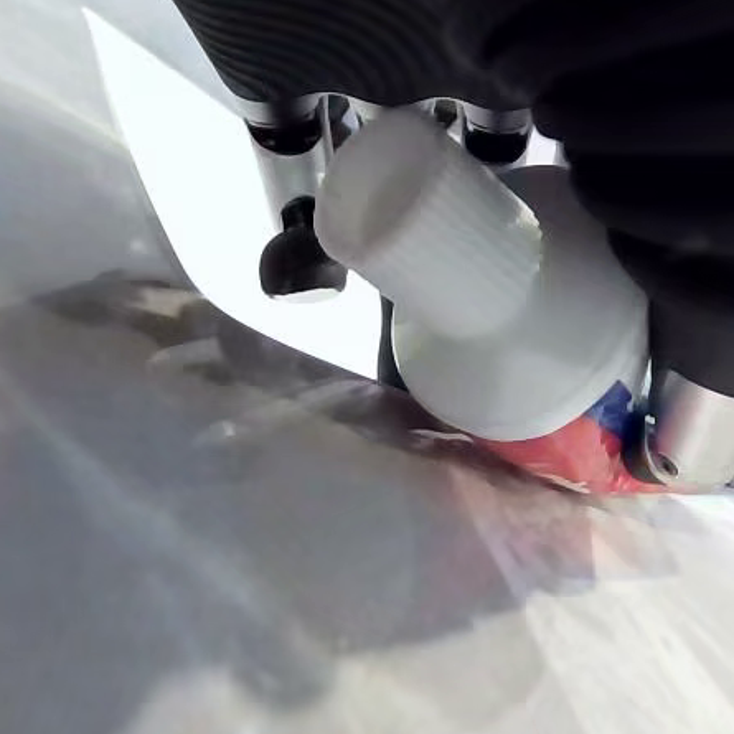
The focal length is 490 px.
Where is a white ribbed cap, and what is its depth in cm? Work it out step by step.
Pixel: (411, 211)
Endpoints: (339, 150), (519, 310)
Span in the image = sqrt((519 - 339)**2 + (310 - 150)**2) = 241 px
True span ~ 2.5 cm
Depth = focal length * true span / span in the image = 490 * 2.5 / 241 = 5.1 cm
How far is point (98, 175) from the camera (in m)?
0.157
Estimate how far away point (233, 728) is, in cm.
7.7
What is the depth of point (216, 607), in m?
0.100
